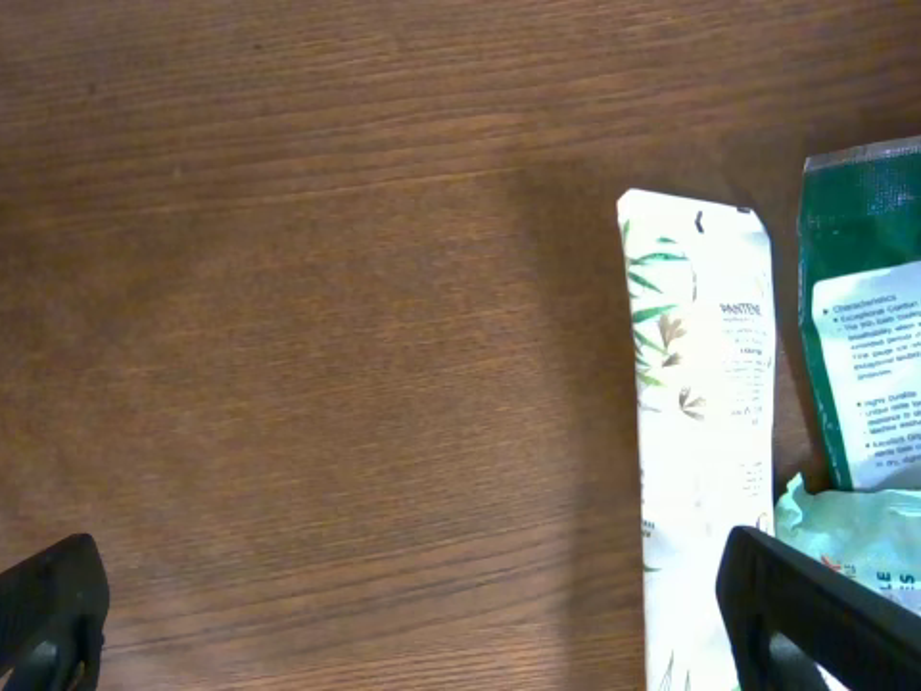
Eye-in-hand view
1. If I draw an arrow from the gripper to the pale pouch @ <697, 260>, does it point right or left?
right
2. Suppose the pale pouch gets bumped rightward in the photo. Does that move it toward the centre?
no
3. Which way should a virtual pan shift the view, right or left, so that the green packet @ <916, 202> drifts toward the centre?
right
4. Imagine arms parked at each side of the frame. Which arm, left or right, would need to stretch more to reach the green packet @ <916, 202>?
left
